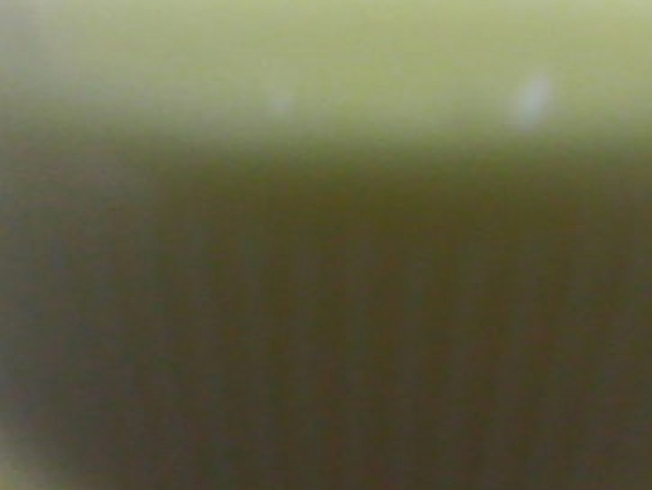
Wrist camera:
How far from the camera would you say the spot at pixel (265, 190) is?
[A] 25.9 cm
[B] 14.5 cm
[C] 46.1 cm
-> B
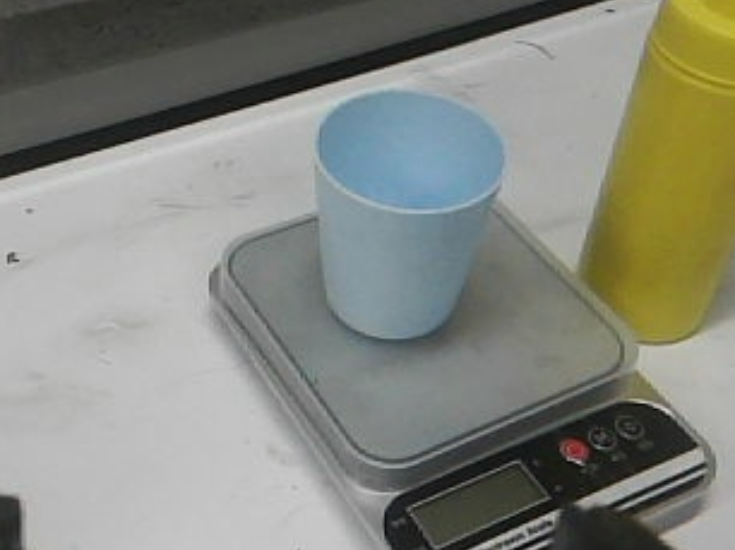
How far from the camera would you say the scale at (500, 368) is?
[A] 272.0 cm
[B] 153.5 cm
[C] 86.7 cm
[D] 48.9 cm
-> D
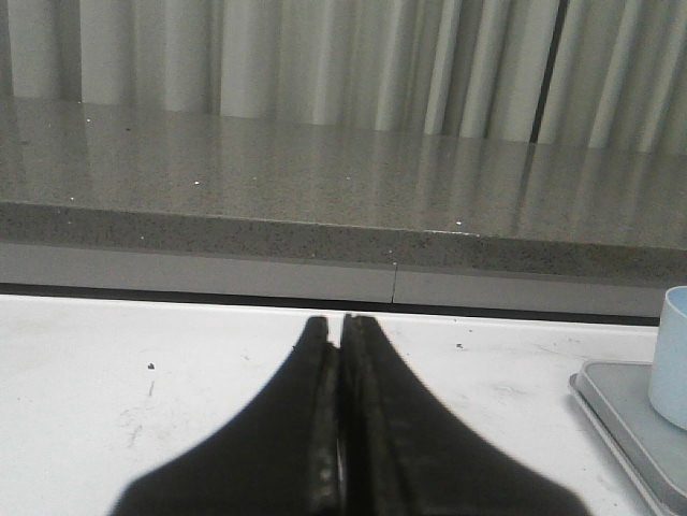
How far from the camera would you say the spot at pixel (526, 478) is?
[A] 22.0 cm
[B] 6.1 cm
[C] 11.6 cm
-> B
